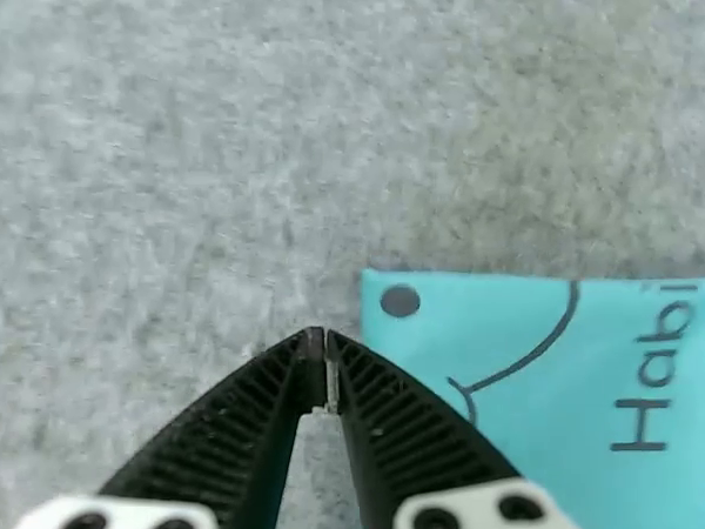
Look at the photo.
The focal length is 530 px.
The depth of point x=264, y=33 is 16 cm.
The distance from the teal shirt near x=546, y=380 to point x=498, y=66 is 10 cm.
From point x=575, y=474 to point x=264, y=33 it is 16 cm.
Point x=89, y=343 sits 16 cm from the camera.
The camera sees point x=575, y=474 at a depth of 15 cm.
